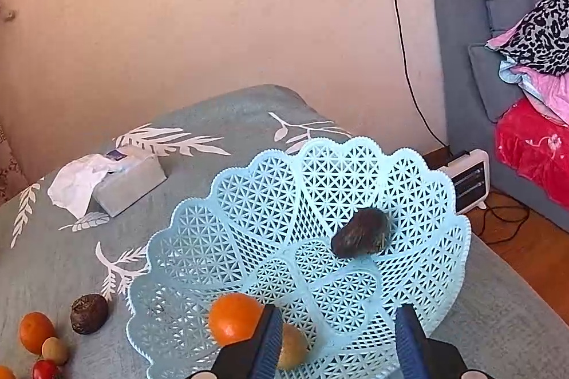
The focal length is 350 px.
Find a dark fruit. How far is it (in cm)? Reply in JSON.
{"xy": [366, 235], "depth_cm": 22.8}
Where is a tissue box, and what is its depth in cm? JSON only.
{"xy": [121, 188], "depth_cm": 37.1}
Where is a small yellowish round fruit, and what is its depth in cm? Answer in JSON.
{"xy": [293, 353], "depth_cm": 18.5}
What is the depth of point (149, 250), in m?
0.23
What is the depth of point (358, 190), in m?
0.27
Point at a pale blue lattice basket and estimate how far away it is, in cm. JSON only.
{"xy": [258, 237], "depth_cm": 27.9}
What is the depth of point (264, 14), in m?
1.00
